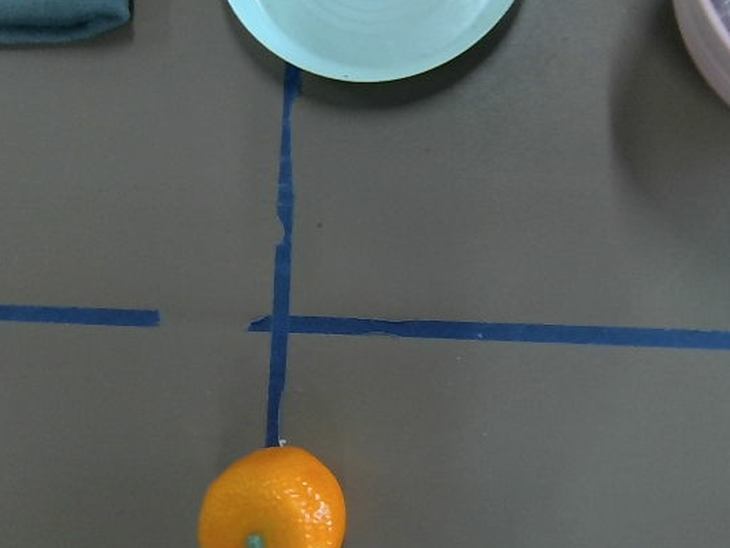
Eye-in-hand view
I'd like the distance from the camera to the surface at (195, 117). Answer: Roughly 38.2 cm
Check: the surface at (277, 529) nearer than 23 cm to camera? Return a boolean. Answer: False
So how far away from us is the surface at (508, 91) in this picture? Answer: Roughly 35.5 cm
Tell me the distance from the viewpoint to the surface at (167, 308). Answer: Roughly 37.7 cm
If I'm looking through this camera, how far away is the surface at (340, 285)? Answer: Roughly 36.2 cm
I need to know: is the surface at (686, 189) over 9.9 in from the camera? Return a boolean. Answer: True
